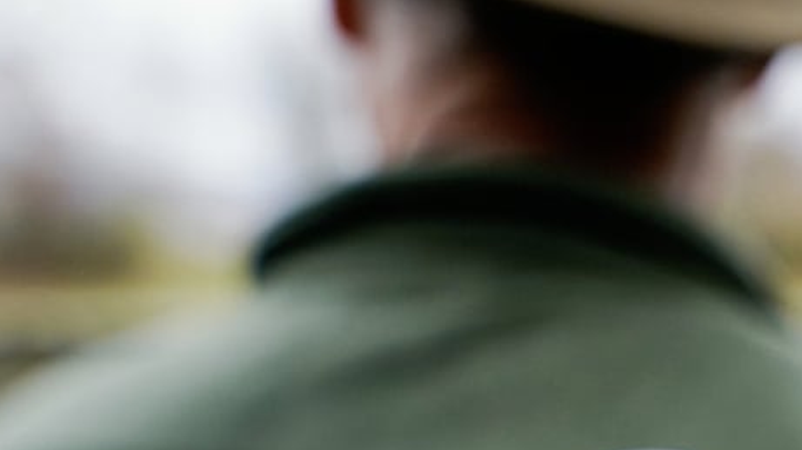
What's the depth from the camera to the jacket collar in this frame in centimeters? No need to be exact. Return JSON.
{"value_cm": 56}
